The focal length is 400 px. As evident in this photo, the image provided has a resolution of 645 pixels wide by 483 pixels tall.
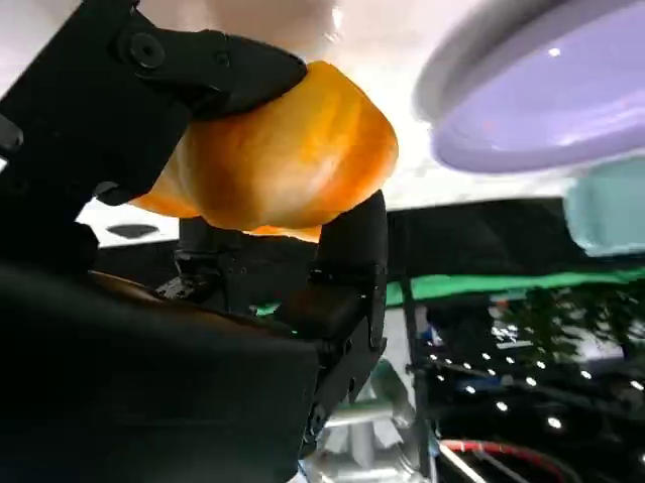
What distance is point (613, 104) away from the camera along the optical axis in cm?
25.1

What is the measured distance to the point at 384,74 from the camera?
0.651ft

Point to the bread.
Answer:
(277, 160)

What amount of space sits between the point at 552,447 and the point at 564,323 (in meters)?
1.33

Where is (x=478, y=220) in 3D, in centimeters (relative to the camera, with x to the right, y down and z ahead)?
(33.2, -4.5, 84.1)

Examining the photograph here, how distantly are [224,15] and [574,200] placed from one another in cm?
40.5

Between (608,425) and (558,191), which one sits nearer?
(558,191)

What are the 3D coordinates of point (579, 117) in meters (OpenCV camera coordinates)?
(0.173, -0.084, 0.264)

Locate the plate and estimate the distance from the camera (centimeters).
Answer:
(543, 101), 24.2 centimeters

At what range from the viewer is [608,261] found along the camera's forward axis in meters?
0.90

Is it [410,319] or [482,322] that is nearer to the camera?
[410,319]

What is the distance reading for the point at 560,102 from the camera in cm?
24.5

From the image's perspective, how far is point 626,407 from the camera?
3727 millimetres

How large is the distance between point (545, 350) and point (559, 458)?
110.9 centimetres

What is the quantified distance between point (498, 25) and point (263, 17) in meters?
0.10

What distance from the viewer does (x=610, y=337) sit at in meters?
3.51

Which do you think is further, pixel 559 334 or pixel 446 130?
pixel 559 334

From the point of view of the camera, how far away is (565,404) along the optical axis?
3970 millimetres

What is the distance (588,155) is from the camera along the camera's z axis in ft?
0.94
